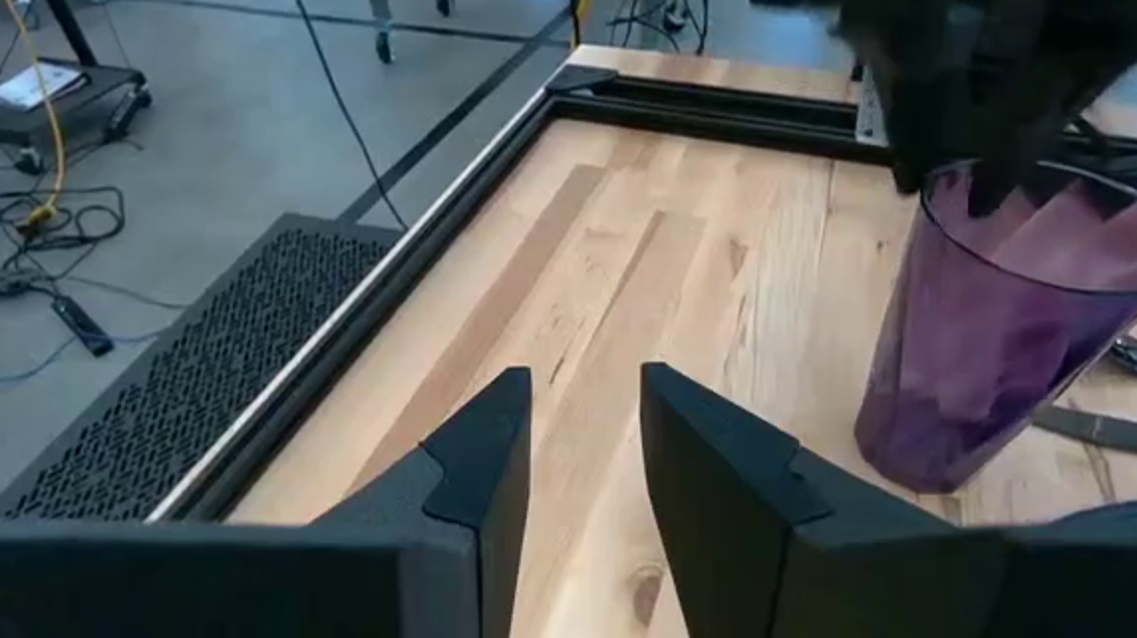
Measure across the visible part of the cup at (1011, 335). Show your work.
Physical span ≈ 16.0 cm
Edge pixels: (967, 480), (1063, 165)
Span in pixels = sqrt((1063 - 967)^2 + (480 - 165)^2) = 329 px
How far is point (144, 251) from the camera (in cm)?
189.5
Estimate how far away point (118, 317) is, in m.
1.687
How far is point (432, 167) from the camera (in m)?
2.132
